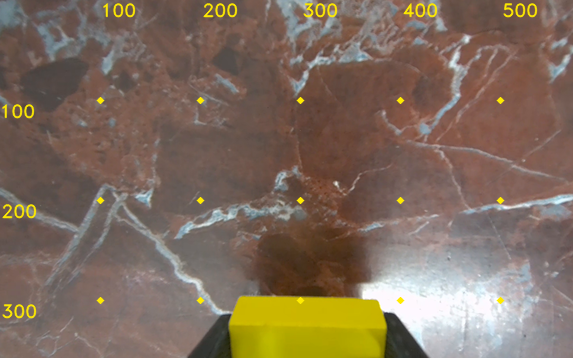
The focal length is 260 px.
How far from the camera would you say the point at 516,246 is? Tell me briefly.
About 9.7 cm.
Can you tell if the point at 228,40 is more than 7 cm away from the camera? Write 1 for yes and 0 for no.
1
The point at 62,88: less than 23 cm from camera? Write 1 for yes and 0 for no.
1
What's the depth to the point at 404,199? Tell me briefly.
Approximately 9.9 cm.
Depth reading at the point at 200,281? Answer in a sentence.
The depth is 11.8 cm.
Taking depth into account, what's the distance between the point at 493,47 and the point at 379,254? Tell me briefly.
Close to 8.1 cm.
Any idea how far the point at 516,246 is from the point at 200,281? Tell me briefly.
roughly 13.0 cm
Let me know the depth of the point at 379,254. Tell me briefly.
Estimated at 10.5 cm.
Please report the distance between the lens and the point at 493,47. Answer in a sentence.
The point at 493,47 sits about 8.5 cm away.
